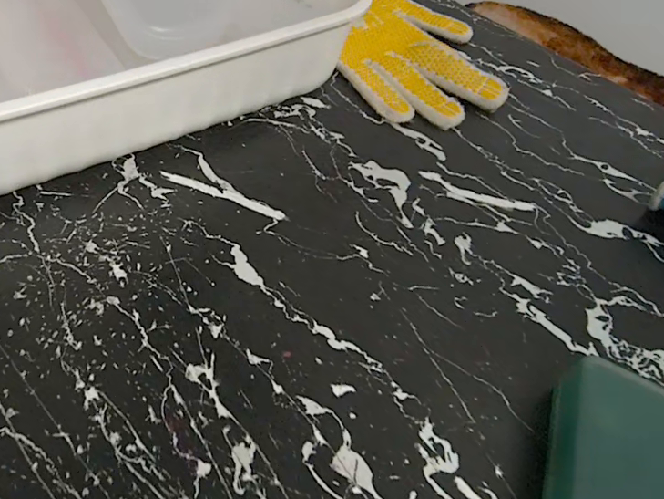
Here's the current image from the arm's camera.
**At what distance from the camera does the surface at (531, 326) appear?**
~0.367 m

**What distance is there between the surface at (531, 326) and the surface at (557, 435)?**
~0.068 m

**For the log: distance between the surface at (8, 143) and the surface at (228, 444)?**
~0.173 m

